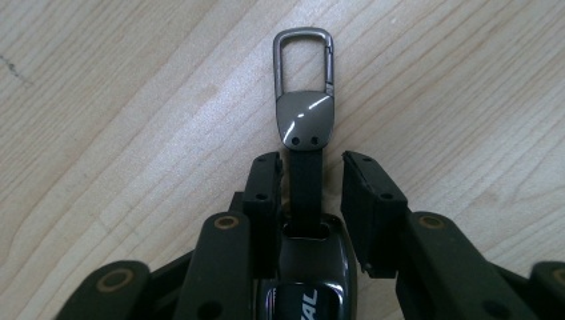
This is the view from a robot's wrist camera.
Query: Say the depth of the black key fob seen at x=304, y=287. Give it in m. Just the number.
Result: 0.090
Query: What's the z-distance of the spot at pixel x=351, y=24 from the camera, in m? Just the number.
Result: 0.104
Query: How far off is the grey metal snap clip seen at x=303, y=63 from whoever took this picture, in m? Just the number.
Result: 0.107
